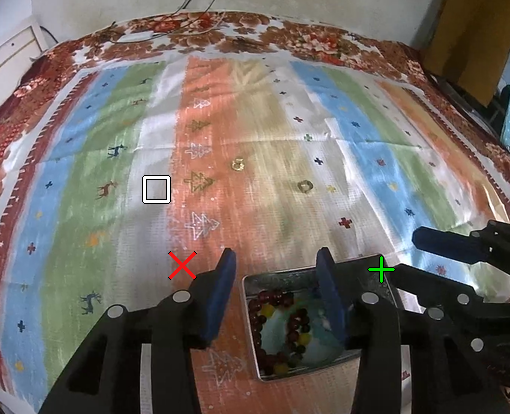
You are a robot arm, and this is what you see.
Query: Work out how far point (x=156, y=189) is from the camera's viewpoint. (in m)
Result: 0.297m.
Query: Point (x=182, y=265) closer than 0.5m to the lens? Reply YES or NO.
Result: YES.
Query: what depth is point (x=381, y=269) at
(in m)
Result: 0.195m.
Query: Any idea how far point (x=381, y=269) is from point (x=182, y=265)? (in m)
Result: 0.211m.
